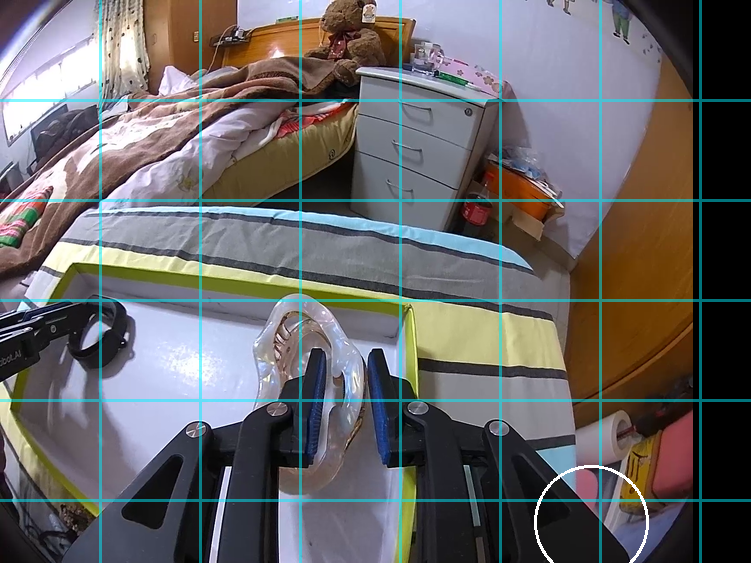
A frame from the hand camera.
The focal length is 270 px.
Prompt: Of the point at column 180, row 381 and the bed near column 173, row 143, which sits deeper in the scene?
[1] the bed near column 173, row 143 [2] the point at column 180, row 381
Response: 1

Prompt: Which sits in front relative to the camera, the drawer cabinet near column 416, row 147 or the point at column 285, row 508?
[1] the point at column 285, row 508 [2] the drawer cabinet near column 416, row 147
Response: 1

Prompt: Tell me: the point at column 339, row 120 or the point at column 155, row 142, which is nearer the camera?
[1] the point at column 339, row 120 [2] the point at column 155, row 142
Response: 2

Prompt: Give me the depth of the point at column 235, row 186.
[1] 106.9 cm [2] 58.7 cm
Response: 2

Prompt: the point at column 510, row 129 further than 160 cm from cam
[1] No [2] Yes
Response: 1

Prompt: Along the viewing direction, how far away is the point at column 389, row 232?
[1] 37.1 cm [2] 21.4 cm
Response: 2

